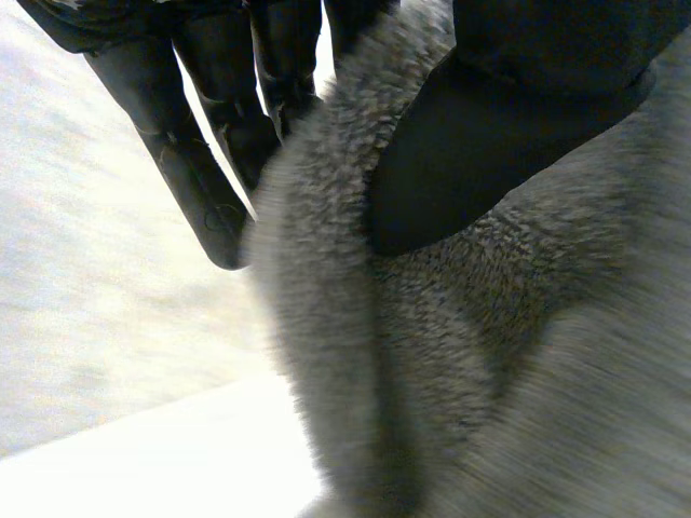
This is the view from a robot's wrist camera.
Please tell me the depth of the point at (35, 377) as seen from the camera. Measure in mm. Just the number. Answer: 485
Find the distance between the point at (244, 391) and the point at (35, 377). Measure in mm. Just the number. Answer: 309
checking depth order, the point at (194, 442) or the point at (244, 391) nearer the camera? Answer: point at (194, 442)
